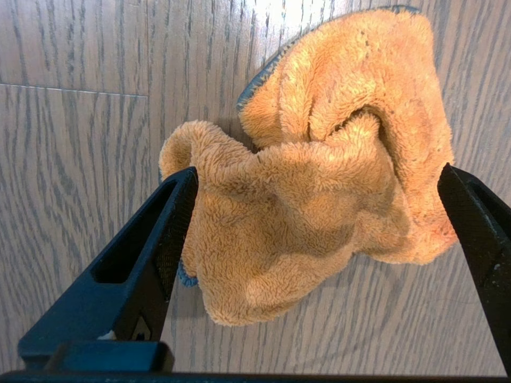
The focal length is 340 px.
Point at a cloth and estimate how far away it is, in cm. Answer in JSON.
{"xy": [318, 213], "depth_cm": 16.8}
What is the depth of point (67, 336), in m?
0.061
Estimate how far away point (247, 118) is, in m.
0.186
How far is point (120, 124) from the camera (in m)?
0.192
